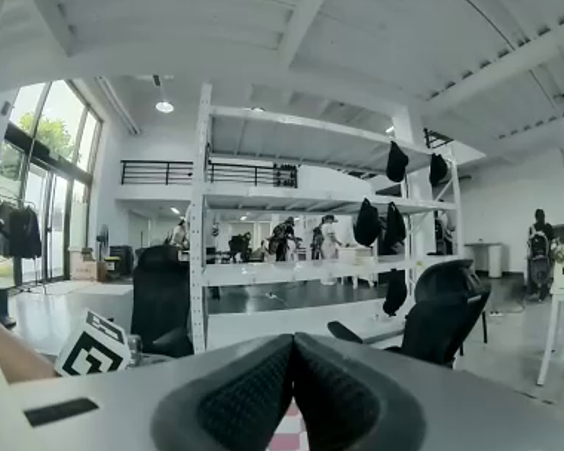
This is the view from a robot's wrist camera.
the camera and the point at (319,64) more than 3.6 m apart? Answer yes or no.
No
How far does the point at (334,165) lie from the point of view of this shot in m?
1.88 m
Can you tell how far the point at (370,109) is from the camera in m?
2.13 m
